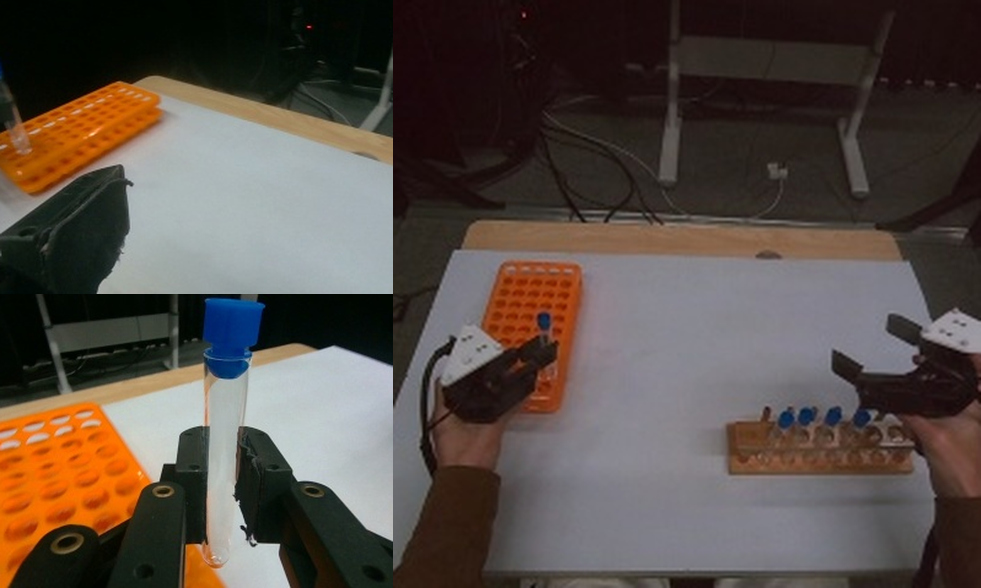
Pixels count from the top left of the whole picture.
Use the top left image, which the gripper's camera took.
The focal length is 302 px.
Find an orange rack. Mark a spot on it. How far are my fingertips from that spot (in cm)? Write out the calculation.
Where the fingertips would meet: at (262, 178), depth ≈ 11.2 cm
Orange rack: at (78, 137), depth ≈ 41.8 cm
Forward = object depth − fingertip depth = 41.8 − 11.2 = 30.6 cm
Right of the fingertips ≈ -23.3 cm
Down from the fingertips ≈ -4.0 cm
Distance = √(forward² + right² + down²) = √(30.6² + (-23.3)² + (-4.0)²) = 38.7 cm
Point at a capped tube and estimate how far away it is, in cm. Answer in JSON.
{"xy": [9, 109], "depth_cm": 32.3}
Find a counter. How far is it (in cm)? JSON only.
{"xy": [257, 203], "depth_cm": 36.5}
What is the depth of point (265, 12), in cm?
146.6
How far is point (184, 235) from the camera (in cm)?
33.5
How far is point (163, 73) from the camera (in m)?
1.650
